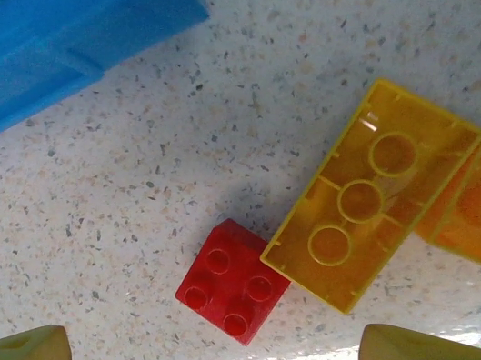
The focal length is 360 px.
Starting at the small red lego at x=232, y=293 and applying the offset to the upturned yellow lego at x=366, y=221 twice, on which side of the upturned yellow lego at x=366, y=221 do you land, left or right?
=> right
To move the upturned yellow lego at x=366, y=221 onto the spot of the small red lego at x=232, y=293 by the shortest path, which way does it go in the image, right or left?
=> left
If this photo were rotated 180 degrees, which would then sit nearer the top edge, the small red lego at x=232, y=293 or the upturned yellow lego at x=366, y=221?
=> the small red lego
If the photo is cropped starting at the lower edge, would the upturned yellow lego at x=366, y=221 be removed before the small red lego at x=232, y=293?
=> no
